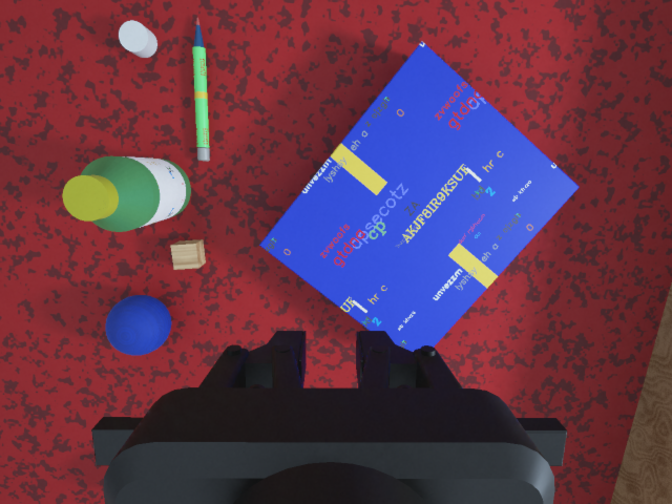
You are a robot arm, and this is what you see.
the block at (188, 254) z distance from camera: 394 mm.
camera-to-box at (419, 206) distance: 362 mm.
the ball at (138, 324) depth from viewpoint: 375 mm.
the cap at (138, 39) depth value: 360 mm.
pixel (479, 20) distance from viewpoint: 382 mm.
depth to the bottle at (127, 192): 299 mm.
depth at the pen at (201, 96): 379 mm.
